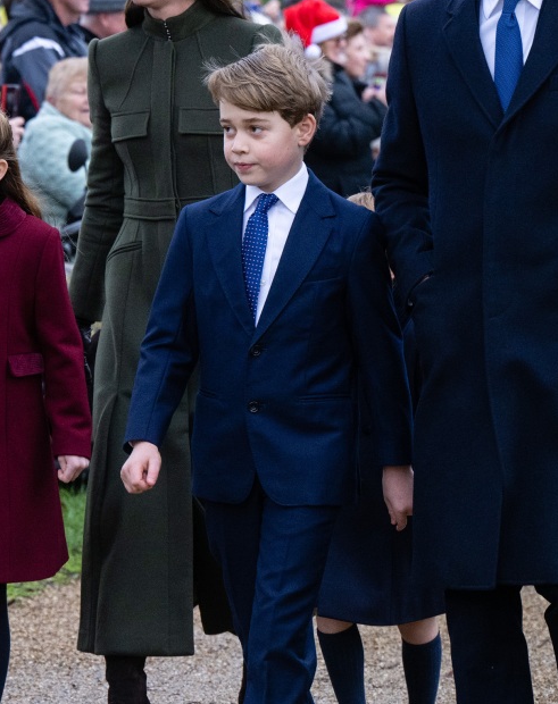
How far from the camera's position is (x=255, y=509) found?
26.1 feet

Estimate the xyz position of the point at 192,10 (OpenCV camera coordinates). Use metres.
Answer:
(-0.23, -0.90, 9.42)

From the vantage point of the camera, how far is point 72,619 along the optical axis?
1277 cm

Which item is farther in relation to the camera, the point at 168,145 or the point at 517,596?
the point at 168,145

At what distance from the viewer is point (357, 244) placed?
7.95 metres

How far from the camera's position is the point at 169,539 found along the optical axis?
929 cm

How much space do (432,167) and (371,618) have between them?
1847 mm

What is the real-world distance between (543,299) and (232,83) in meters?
1.08

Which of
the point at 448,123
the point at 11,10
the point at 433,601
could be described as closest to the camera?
the point at 448,123

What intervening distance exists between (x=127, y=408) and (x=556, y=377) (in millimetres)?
2349

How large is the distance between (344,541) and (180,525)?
0.44m

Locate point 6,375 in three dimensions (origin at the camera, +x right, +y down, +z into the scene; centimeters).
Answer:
(-71, 6, 924)

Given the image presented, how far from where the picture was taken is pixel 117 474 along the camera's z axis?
30.4 feet

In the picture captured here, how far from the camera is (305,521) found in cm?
779

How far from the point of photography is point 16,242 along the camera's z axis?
30.5 ft

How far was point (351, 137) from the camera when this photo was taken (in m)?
16.8

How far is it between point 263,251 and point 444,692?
10.0 feet

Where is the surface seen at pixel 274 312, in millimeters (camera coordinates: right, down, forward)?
(-10, -86, 7864)

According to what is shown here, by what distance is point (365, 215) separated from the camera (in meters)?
8.04

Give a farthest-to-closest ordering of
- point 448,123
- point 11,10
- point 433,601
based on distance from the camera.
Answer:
1. point 11,10
2. point 433,601
3. point 448,123

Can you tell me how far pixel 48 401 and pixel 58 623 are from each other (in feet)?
11.2

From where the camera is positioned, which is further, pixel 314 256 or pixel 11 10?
pixel 11 10

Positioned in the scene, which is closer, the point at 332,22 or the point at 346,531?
the point at 346,531
